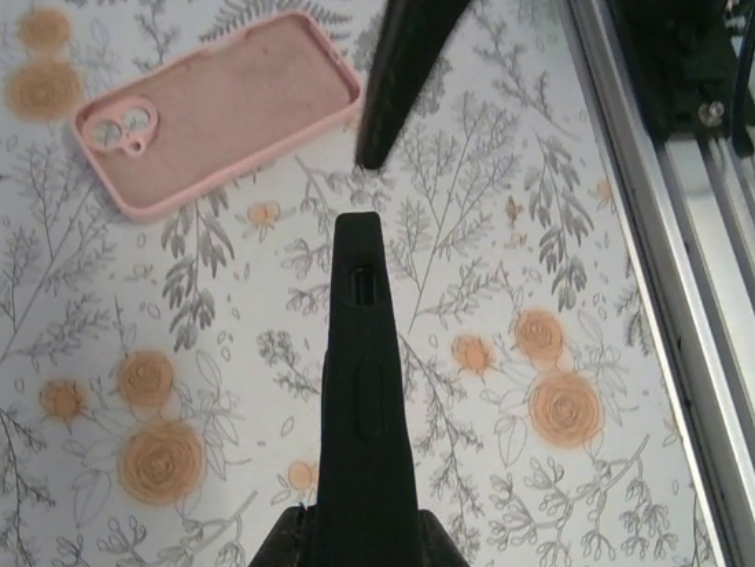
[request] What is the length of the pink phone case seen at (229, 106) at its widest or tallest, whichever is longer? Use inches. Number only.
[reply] 6
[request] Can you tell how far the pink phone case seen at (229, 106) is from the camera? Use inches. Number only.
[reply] 13
